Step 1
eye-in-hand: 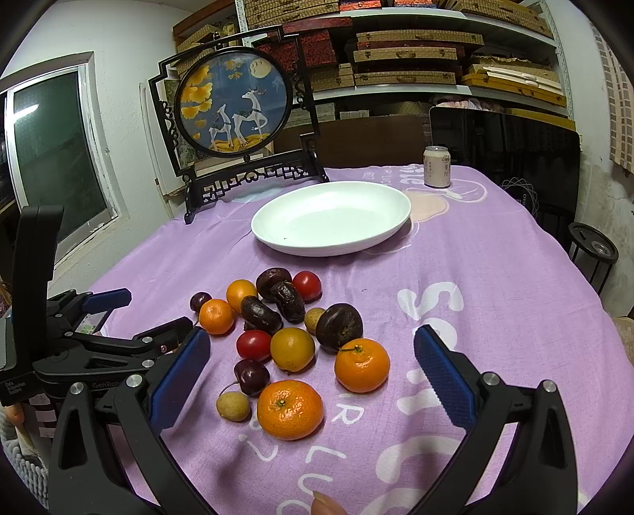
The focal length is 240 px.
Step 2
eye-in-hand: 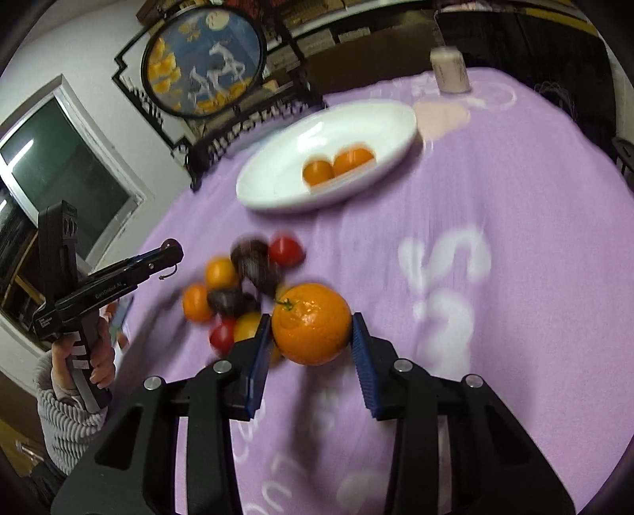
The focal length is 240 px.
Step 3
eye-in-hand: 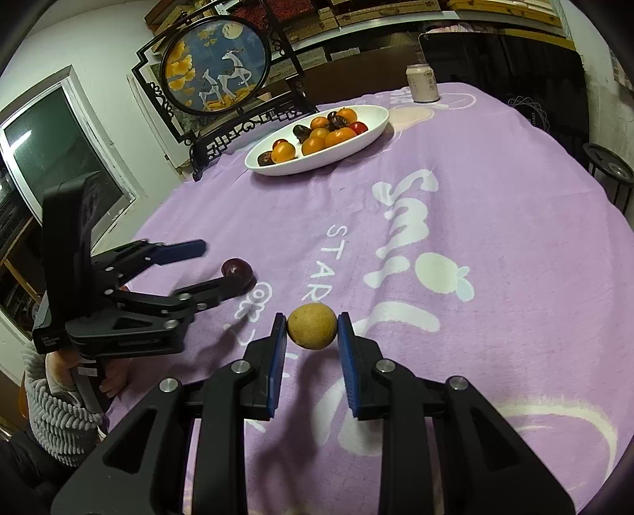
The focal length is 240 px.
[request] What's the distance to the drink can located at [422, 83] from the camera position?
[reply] approximately 0.384 m
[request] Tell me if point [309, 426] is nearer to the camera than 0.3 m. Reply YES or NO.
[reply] YES
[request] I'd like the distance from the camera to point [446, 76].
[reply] approximately 0.750 m
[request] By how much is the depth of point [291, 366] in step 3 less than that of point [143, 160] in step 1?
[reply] 0.992 m
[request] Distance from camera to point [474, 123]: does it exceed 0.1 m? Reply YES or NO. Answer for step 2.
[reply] YES
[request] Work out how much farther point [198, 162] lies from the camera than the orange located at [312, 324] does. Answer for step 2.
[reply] approximately 0.464 m
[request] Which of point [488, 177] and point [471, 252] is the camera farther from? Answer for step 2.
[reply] point [488, 177]
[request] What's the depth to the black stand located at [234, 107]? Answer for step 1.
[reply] approximately 0.508 m
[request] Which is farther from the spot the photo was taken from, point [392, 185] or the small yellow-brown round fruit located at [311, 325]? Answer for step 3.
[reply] point [392, 185]
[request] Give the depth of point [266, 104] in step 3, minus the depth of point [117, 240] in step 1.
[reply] -0.486 m
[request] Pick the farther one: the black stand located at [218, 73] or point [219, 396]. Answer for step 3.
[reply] the black stand located at [218, 73]
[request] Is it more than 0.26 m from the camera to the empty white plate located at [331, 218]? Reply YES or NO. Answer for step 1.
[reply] YES
